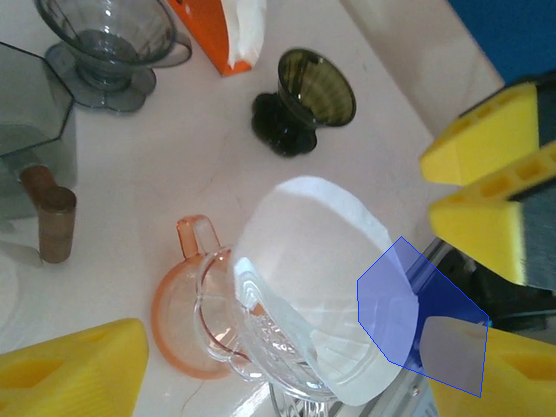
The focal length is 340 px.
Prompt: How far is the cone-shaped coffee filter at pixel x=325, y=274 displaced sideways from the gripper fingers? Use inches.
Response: right 1.0 inches

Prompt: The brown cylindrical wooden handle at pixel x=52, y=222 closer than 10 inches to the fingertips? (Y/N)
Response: Y

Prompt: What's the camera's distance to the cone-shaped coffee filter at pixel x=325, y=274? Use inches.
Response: 8.1 inches

